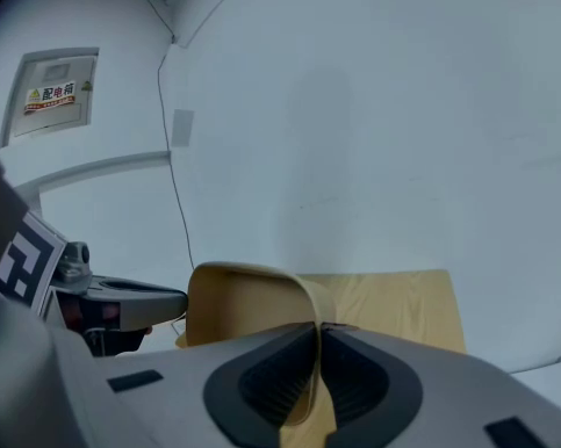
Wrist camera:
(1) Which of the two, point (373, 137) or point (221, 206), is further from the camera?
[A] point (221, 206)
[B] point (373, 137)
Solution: A
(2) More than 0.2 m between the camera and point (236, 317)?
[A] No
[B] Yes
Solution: A
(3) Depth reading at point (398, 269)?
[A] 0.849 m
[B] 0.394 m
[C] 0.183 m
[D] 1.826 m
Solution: B
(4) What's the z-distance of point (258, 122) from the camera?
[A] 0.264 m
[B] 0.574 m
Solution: B
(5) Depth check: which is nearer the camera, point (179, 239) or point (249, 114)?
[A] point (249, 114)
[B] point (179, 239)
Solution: A
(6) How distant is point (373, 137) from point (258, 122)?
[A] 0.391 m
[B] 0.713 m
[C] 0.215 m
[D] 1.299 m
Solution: A
